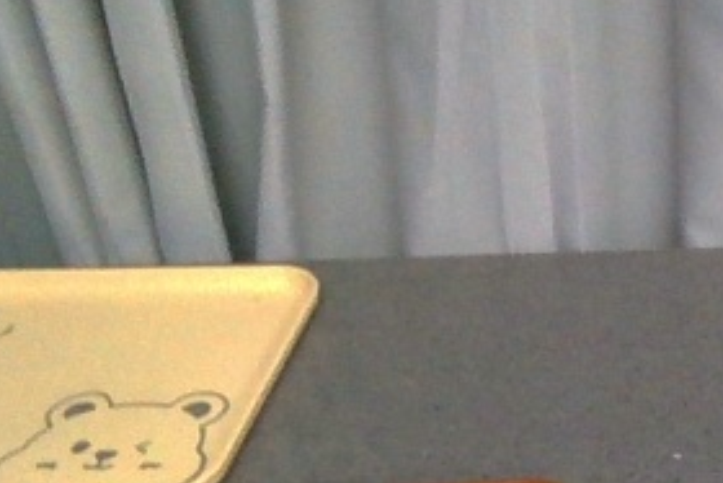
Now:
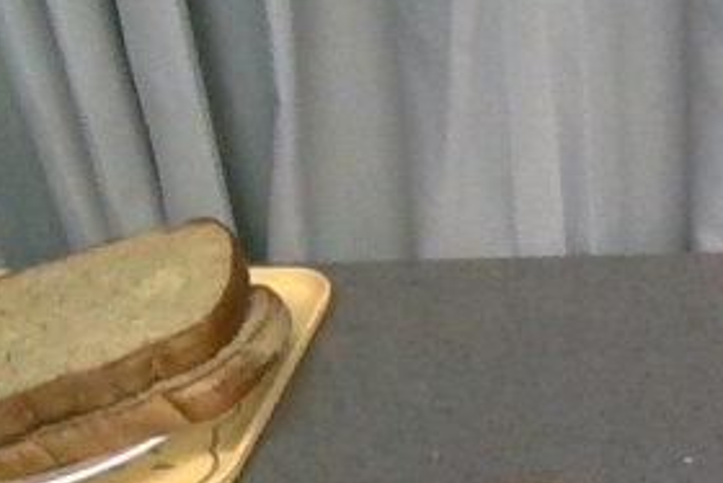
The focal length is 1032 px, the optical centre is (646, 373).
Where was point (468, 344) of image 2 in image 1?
[458, 342]
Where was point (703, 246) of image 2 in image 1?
[692, 241]
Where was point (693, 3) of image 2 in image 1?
[680, 0]
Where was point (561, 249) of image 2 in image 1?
[551, 245]
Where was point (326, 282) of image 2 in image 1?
[314, 280]
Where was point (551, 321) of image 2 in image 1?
[540, 318]
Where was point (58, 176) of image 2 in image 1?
[46, 177]
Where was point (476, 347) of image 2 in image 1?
[465, 345]
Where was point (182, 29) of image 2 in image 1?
[168, 28]
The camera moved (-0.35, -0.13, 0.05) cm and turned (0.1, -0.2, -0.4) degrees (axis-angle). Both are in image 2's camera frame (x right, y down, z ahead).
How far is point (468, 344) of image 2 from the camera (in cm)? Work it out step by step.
Same point in image 1: (458, 342)
Lens distortion: small
With the camera's turn undone = (458, 342) rotated by (-0.1, 0.2, 0.4) degrees = (462, 343)
Shift in x = 462 - 468 = -6 px, too small to triangulate
Estimated depth ~ 60.1 cm
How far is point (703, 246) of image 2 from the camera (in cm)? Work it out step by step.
Same point in image 1: (692, 241)
Lens distortion: small
With the camera's turn undone = (692, 241) rotated by (-0.1, 0.2, 0.4) degrees = (697, 243)
Shift in x = 697 - 703 = -6 px, too small to triangulate
Estimated depth ~ 69.1 cm
